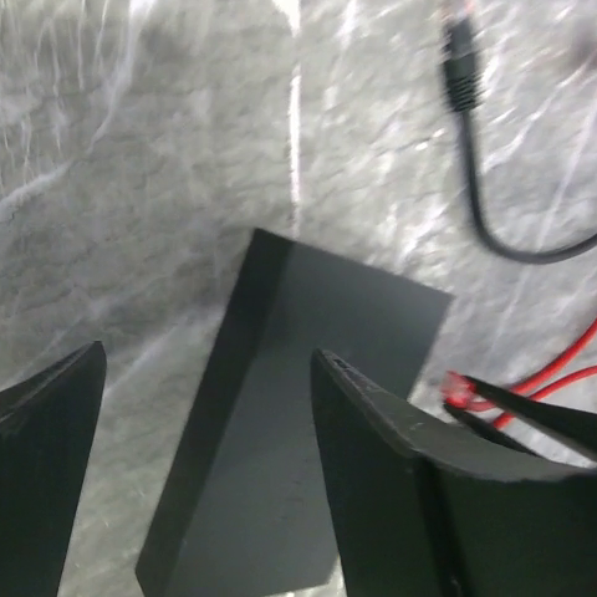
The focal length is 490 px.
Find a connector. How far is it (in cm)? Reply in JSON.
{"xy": [460, 69], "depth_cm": 19.7}
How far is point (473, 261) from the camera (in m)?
0.257
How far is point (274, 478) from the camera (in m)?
0.197
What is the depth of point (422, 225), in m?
0.228
